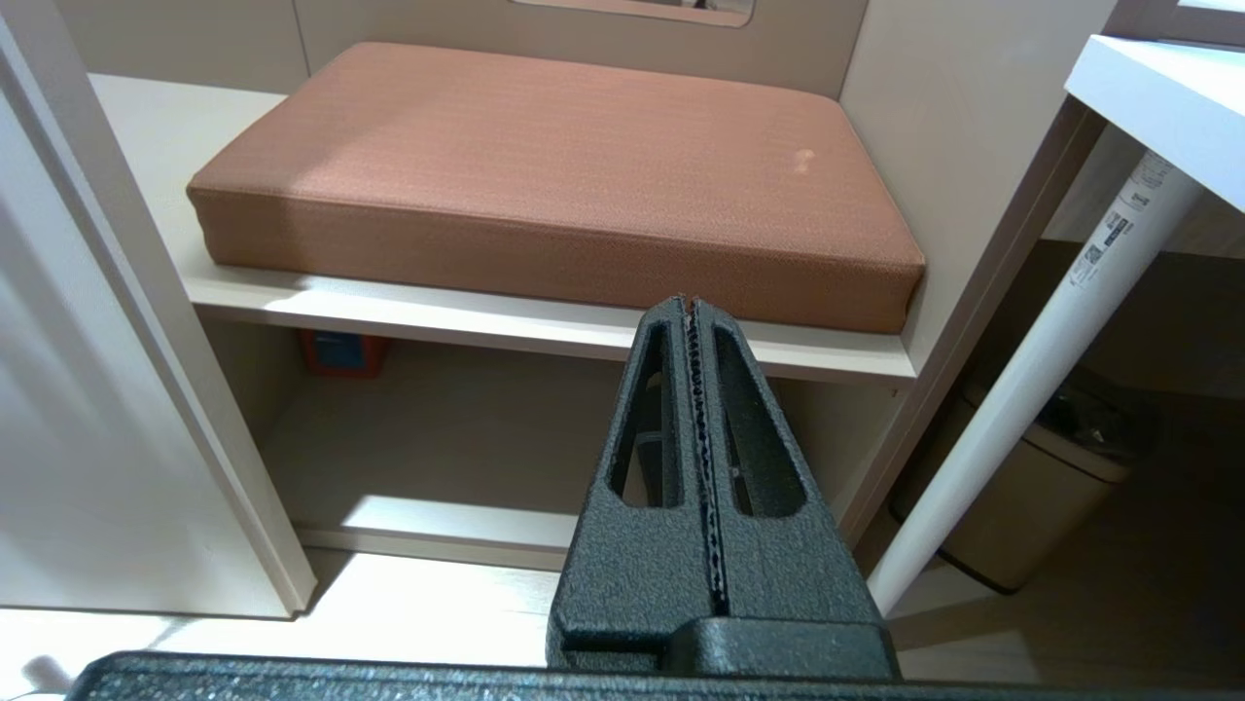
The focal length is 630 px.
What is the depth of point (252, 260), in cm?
60.0
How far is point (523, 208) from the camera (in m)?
0.565
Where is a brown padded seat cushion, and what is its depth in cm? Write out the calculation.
Location: (546, 166)
Endpoints: (227, 145), (902, 216)
Size in pixels = sqrt((902 - 227)**2 + (216 - 145)**2) = 679 px
Actual size ~ 66.3 cm
Distance = focal length * actual size / size in pixels = 630 * 66.3 / 679 = 61.5 cm
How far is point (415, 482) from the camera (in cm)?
85.8
